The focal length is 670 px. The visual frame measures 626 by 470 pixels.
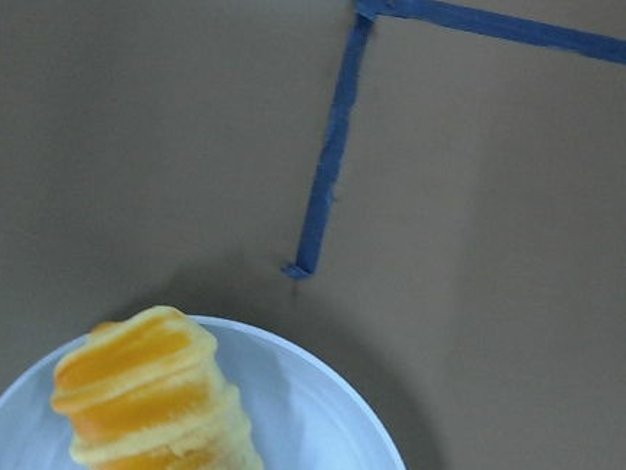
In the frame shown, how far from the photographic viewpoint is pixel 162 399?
24.5 cm

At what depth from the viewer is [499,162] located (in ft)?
0.94

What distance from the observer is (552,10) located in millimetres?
286

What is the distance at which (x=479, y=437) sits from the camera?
28.8 centimetres

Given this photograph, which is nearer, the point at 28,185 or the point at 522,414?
the point at 522,414

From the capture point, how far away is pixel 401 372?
29.1 cm

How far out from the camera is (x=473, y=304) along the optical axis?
28.8 cm

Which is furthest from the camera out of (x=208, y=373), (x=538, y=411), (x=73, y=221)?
(x=73, y=221)

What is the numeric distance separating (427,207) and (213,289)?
10.1 centimetres

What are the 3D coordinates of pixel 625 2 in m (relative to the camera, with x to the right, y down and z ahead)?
(0.132, -0.098, 0.283)

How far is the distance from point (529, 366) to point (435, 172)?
0.09 m

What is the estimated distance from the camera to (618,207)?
0.28 metres

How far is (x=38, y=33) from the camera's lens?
0.31 metres

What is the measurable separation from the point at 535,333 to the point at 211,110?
0.17 m

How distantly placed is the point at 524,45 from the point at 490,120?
3.4 cm

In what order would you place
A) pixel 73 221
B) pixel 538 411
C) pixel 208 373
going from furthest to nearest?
pixel 73 221 → pixel 538 411 → pixel 208 373

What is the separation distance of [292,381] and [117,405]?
0.248ft

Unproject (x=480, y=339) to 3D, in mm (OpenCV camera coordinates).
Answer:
(73, 45, 288)

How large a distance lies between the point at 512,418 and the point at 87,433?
0.570ft

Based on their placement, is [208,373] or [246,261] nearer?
[208,373]

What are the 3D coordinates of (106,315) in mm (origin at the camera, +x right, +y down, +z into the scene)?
(-92, 36, 304)

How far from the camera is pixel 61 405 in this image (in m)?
0.25
